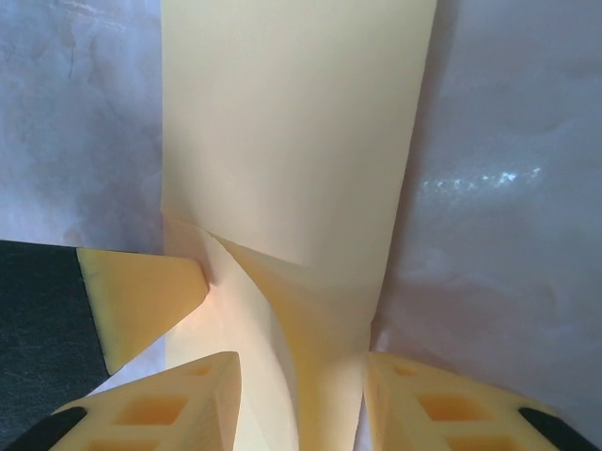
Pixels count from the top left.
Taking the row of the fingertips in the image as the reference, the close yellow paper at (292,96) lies above it.
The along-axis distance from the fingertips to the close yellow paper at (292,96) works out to 31 millimeters.
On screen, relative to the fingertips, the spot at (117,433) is lower.
